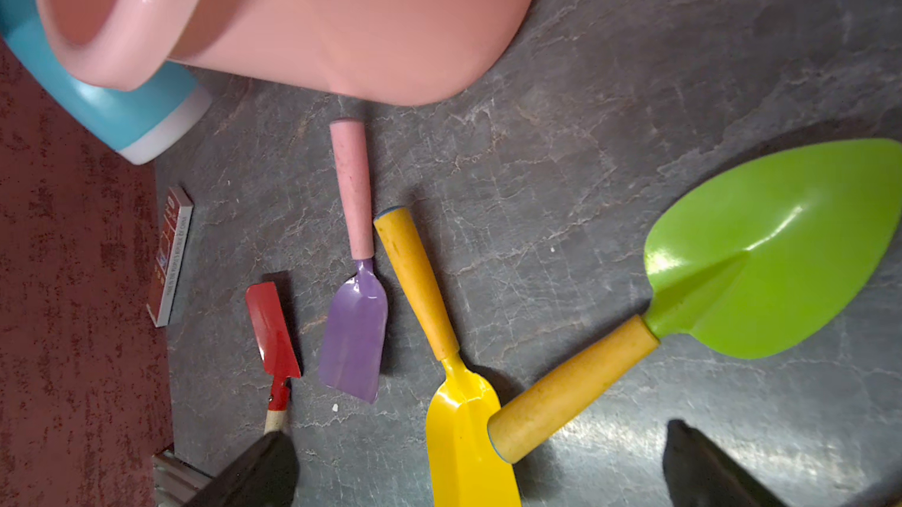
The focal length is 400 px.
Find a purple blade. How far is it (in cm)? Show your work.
Position in the image: (358, 312)
Edge pixels: (346, 392), (362, 260)
Size in the image = sqrt((362 - 346)^2 + (392 - 260)^2) = 133 px
Actual size: about 10.1 cm
Depth = focal length * actual size / size in the image = 400 * 10.1 / 133 = 30.4 cm
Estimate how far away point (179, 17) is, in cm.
11.0
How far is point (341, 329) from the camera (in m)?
0.335
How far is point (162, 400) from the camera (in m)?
0.662
